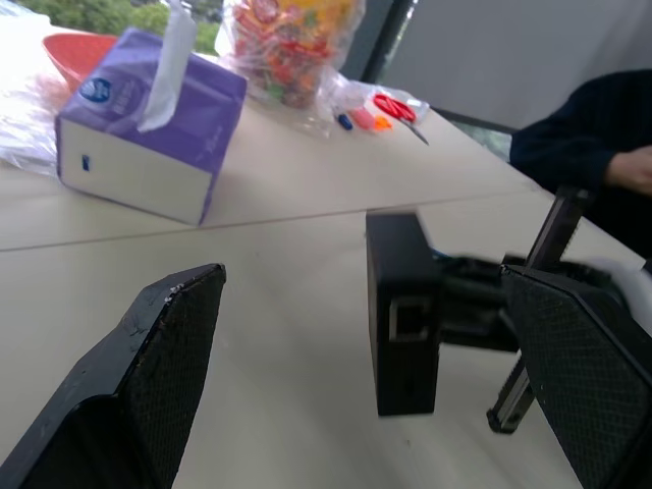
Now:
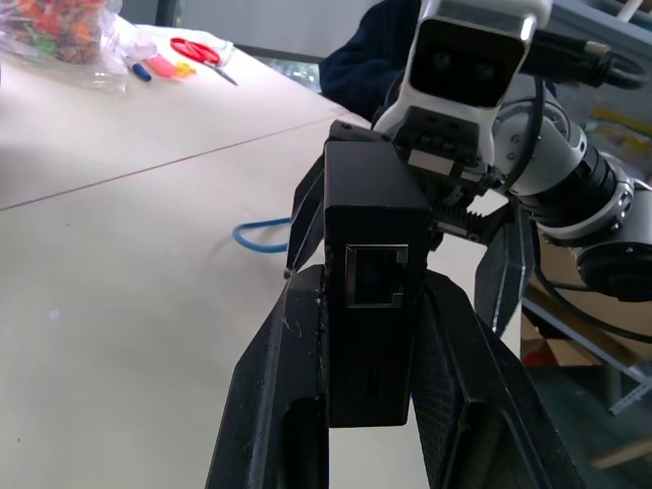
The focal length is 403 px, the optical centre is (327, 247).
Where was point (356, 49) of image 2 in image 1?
[560, 123]
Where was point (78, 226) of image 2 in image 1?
[266, 258]
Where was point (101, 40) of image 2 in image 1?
[318, 90]
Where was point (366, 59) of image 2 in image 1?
[570, 135]
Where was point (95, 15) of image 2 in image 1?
[320, 69]
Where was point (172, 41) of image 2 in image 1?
[375, 97]
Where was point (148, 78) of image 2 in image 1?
[349, 128]
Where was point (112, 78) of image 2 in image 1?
[320, 124]
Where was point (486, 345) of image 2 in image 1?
on the gripper
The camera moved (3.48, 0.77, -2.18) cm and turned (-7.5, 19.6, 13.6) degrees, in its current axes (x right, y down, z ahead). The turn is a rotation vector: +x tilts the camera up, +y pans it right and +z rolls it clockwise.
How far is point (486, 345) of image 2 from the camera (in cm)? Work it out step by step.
Match in image 1: it moves with the camera, so can't triangulate
Depth by eye ≈ 6.7 cm
